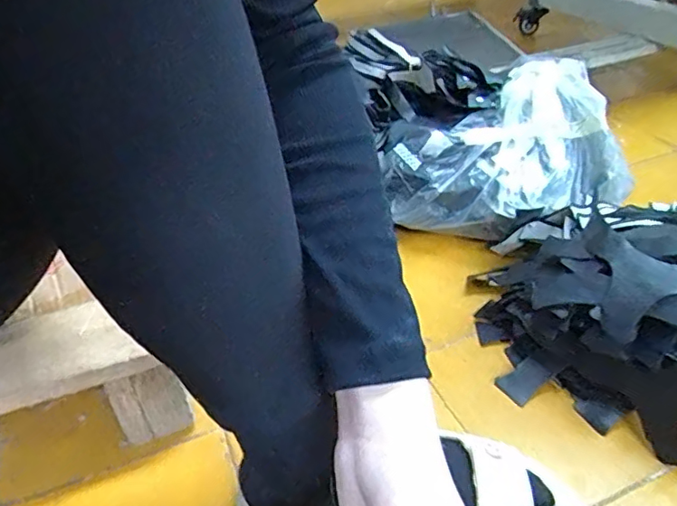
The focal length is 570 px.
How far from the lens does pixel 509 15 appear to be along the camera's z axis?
1.366 meters

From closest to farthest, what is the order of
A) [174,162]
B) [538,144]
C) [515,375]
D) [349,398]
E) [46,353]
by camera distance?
[349,398], [174,162], [46,353], [515,375], [538,144]

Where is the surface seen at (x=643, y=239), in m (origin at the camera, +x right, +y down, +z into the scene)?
(0.268, -0.012, 0.498)

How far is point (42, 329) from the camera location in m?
0.476

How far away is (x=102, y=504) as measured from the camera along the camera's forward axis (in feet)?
1.511

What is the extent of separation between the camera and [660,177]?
851mm

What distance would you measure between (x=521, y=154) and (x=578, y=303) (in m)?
0.225

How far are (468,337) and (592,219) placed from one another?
0.175m

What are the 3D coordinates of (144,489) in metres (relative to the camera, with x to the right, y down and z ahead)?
(-0.160, 0.194, 0.466)

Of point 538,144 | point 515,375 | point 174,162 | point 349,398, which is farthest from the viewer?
point 538,144

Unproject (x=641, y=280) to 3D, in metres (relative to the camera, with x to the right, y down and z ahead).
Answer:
(0.253, 0.023, 0.473)

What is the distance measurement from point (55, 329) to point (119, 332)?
57 millimetres

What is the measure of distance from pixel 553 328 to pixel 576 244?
8.7cm

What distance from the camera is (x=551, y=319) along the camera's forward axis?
1.676 ft

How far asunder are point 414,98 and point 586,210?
0.835ft

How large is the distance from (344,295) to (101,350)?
0.903 ft

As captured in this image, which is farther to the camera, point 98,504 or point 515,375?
point 515,375

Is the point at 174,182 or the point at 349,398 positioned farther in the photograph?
the point at 174,182

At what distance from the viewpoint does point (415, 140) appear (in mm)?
705

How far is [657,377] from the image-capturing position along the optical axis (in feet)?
1.518

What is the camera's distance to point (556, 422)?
19.70 inches

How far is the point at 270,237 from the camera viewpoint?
0.300 m

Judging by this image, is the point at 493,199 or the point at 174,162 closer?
the point at 174,162
